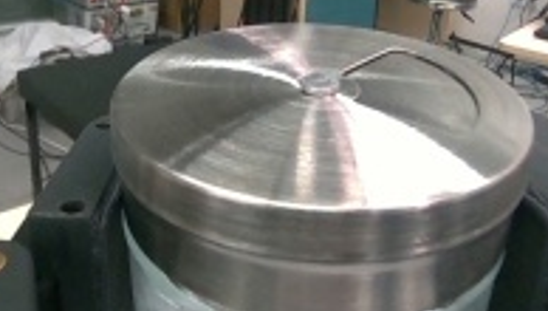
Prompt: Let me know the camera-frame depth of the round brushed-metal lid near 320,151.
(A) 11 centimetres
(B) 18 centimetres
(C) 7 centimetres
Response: (C) 7 centimetres

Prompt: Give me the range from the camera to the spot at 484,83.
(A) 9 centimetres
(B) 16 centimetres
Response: (A) 9 centimetres

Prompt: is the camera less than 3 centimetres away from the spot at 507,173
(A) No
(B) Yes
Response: (A) No

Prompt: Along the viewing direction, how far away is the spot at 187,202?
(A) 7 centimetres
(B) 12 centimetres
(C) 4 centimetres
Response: (A) 7 centimetres

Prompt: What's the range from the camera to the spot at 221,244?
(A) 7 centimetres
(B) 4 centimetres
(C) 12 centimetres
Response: (A) 7 centimetres

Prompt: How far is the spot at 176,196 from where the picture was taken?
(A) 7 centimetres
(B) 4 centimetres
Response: (A) 7 centimetres

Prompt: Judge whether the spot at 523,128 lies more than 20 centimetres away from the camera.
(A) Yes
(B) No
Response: (B) No

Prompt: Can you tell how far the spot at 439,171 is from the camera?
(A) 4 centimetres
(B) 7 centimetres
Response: (B) 7 centimetres

